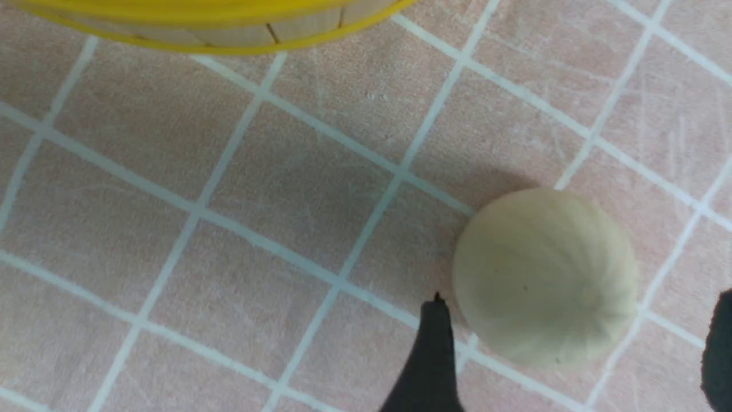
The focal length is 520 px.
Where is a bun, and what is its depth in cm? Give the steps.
Position in the image: (542, 274)
Opposite edges: (451, 276), (638, 279)
Span in the image = √((638 − 451)² + (279 − 276)²) = 187 px
True span ≈ 5.3 cm
Distance = focal length × true span ÷ span in the image = 520 × 5.3 ÷ 187 = 14.7 cm
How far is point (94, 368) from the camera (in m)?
0.165
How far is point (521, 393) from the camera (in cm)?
17.8
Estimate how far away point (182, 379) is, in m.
0.168
